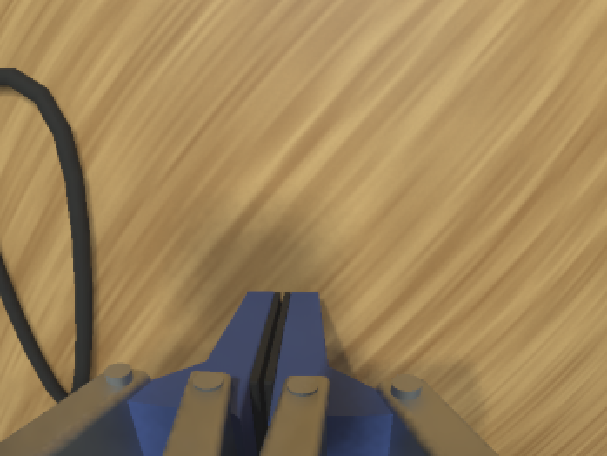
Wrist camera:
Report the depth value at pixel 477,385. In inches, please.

Around 4.4in

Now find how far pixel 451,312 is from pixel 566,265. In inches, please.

Around 1.4in

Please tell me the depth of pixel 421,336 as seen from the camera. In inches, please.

Around 4.2in

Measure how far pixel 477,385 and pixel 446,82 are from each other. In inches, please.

Around 3.4in

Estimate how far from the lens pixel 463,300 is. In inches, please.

Around 4.1in

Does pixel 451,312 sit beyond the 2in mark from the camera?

Yes

